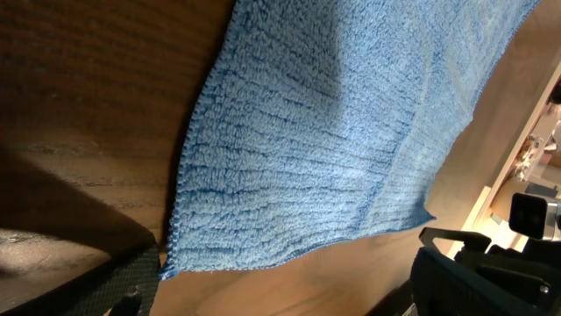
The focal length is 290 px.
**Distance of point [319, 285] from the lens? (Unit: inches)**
8.5 inches

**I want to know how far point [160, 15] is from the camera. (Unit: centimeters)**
6.9 centimeters

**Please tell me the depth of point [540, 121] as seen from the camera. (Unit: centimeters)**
101.5 centimeters

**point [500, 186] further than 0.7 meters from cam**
yes

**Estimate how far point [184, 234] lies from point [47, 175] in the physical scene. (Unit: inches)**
1.7 inches

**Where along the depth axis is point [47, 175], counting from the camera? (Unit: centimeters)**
6.6 centimeters

